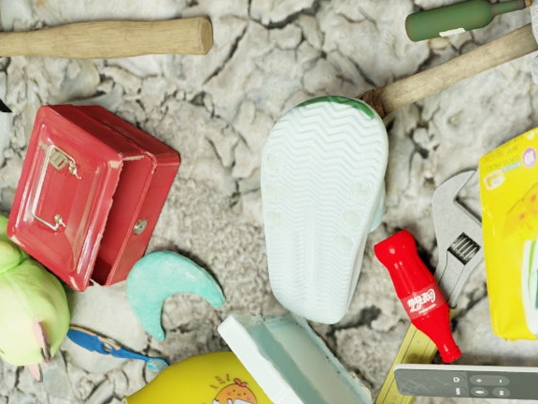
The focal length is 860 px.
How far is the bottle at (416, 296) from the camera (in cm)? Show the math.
Edge pixels: (389, 236), (455, 360)
Physical span across the line of sight ≈ 12.2 cm
Span in the image = sqrt((455 - 389)^2 + (360 - 236)^2) = 140 px
Depth = focal length * physical span / span in the image = 860 * 12.2 / 140 = 74.9 cm
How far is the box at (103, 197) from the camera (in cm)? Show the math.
Edge pixels: (121, 118), (58, 278)
Physical span across the line of sight ≈ 17.3 cm
Span in the image = sqrt((121 - 58)^2 + (278 - 118)^2) = 172 px
Depth = focal length * physical span / span in the image = 860 * 17.3 / 172 = 86.5 cm
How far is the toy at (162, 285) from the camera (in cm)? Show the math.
Edge pixels: (136, 318), (211, 274)
Physical span across the line of sight ≈ 8.9 cm
Span in the image = sqrt((211 - 136)^2 + (318 - 274)^2) = 87 px
Depth = focal length * physical span / span in the image = 860 * 8.9 / 87 = 88.0 cm
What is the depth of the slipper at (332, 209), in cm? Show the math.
Edge pixels: (331, 95), (312, 321)
Physical span across the line of sight ≈ 19.8 cm
Span in the image = sqrt((331 - 312)^2 + (321 - 95)^2) = 227 px
Depth = focal length * physical span / span in the image = 860 * 19.8 / 227 = 75.0 cm
